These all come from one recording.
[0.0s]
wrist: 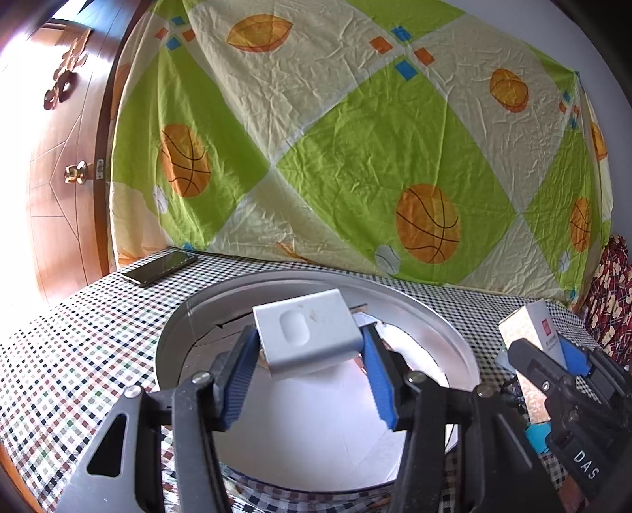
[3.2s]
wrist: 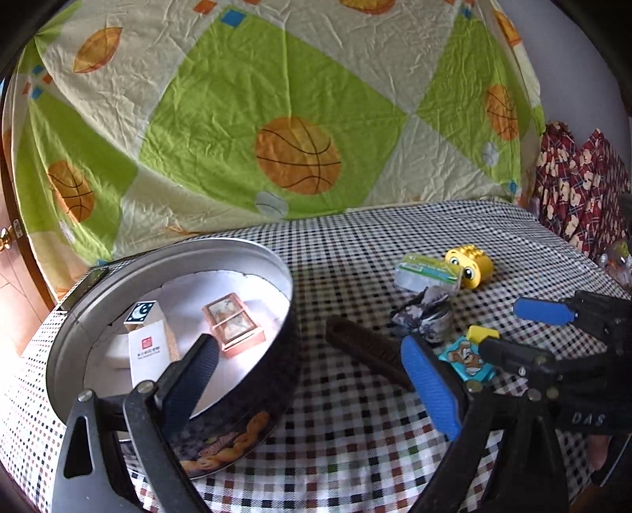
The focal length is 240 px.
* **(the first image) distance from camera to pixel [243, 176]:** 44.2 centimetres
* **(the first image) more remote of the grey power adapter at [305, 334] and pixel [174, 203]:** pixel [174, 203]
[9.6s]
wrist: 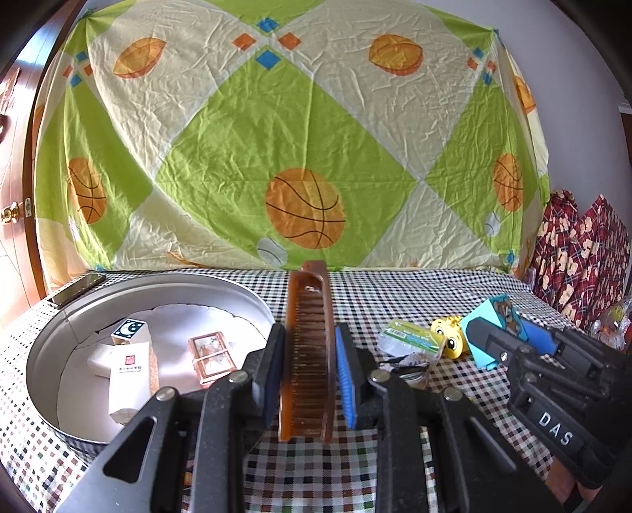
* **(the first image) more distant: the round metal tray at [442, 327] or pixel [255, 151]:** pixel [255, 151]
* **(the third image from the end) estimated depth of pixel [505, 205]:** 38.4 centimetres
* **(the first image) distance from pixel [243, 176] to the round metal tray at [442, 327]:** 42.7 centimetres
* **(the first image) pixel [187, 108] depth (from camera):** 37.7 centimetres
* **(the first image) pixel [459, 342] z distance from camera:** 19.2 centimetres
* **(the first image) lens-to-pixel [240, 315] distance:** 28.7 centimetres
